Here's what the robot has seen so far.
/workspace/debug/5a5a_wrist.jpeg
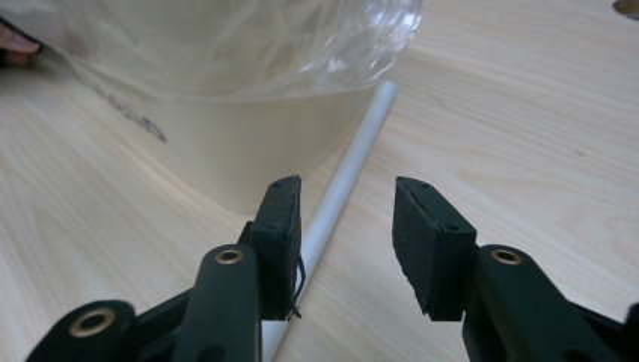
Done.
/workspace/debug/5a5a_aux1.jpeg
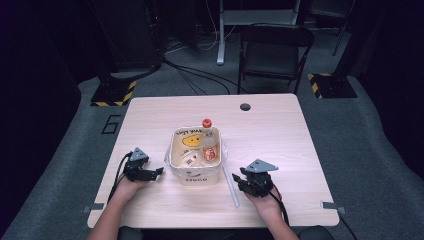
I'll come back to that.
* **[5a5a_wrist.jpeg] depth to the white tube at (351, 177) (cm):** 19
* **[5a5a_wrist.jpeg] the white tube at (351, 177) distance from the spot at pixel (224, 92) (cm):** 10
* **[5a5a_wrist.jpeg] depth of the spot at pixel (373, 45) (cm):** 15
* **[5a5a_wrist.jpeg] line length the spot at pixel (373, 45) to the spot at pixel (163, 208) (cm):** 15
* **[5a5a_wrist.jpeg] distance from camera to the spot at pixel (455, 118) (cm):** 22
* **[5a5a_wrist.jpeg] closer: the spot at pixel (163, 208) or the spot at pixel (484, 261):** spot at pixel (484, 261)
